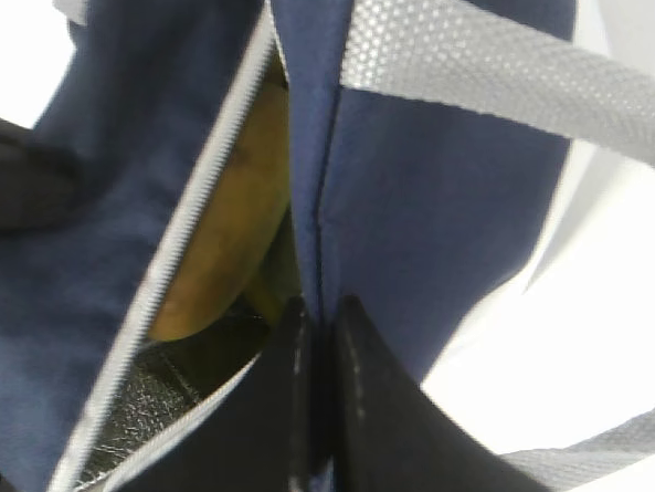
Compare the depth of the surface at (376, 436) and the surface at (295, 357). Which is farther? the surface at (295, 357)
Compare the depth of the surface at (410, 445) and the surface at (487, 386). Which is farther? the surface at (487, 386)
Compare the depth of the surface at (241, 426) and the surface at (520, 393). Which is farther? the surface at (520, 393)
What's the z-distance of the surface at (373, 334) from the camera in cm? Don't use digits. ten centimetres
